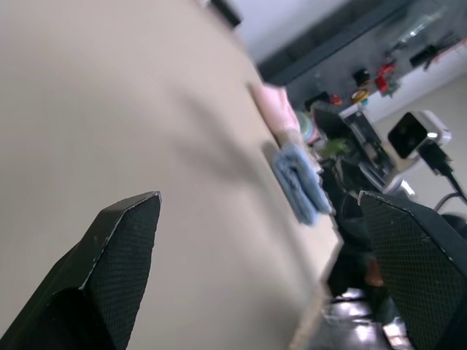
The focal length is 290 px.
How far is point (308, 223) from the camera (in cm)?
51.1
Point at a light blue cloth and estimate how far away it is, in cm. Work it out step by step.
Location: (297, 178)
Endpoints: (282, 146), (317, 216)
Size in pixels = sqrt((317 - 282)^2 + (216 - 146)^2) = 78 px
Physical size ≈ 14.2 cm
Distance from the camera = focal length * physical size / size in pixels = 290 * 14.2 / 78 = 52.8 cm
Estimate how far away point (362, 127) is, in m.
0.321
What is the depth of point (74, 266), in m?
0.060
